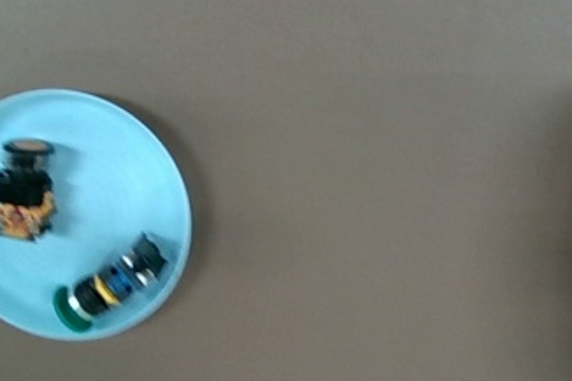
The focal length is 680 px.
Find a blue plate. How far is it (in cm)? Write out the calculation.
Position in the image: (116, 179)
Endpoints: (64, 90), (64, 339)
Span in pixels = 339 - 90 = 249 px
Actual span: about 18.5 cm
Distance = focal length * actual span / span in pixels = 680 * 18.5 / 249 = 50.5 cm
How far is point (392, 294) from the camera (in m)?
0.502
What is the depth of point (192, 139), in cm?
49.0
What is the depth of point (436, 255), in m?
0.495
